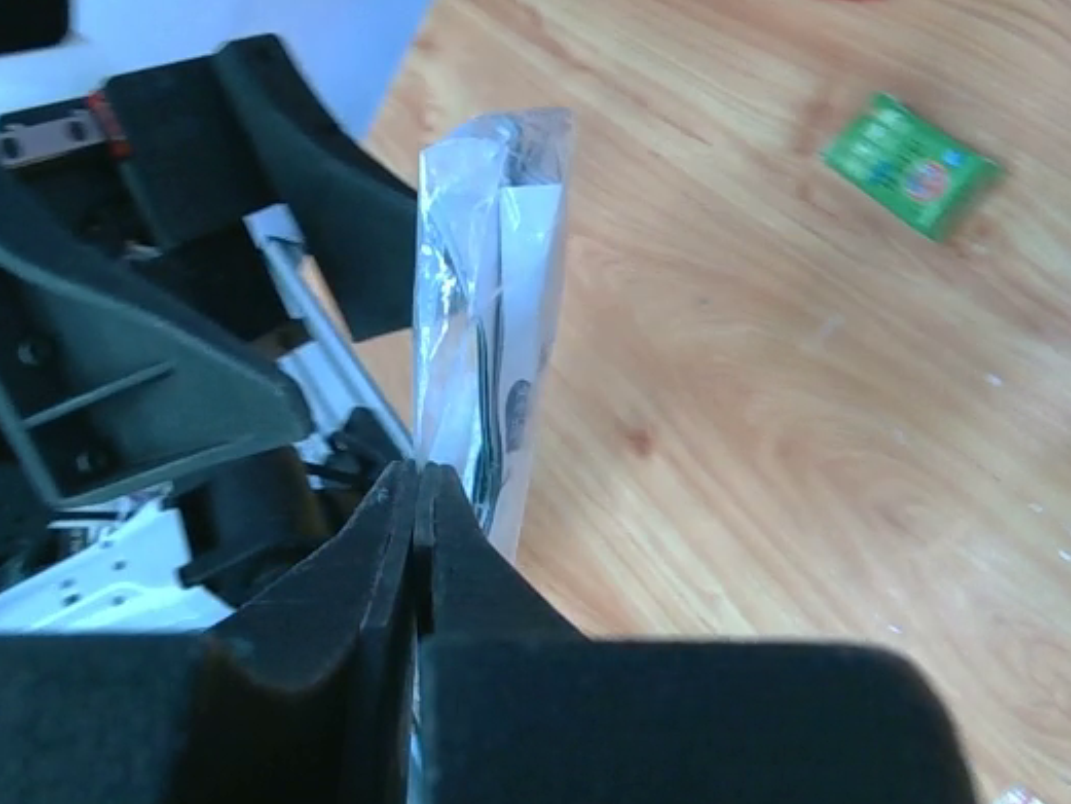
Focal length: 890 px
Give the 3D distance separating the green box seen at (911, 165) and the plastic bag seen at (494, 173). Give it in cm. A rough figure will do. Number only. 27
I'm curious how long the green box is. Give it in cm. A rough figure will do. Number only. 6
